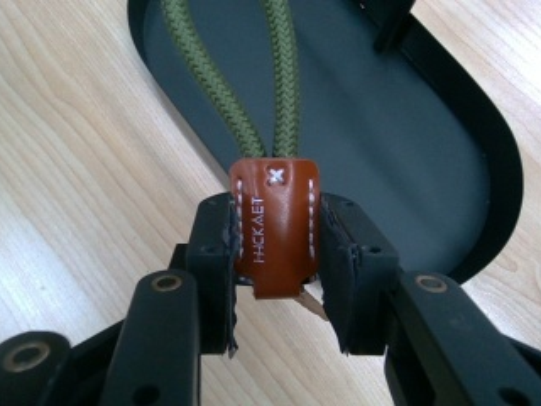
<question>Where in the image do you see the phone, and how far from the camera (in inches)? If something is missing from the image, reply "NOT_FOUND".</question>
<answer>NOT_FOUND</answer>
<question>Estimate the distance that separates point (401, 298) and point (342, 46).</question>
<answer>9.3 inches</answer>
<question>Judging from the image, how far is point (4, 109) from point (9, 329)?</question>
<answer>6.2 inches</answer>
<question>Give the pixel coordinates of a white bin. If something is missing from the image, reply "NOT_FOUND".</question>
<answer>NOT_FOUND</answer>
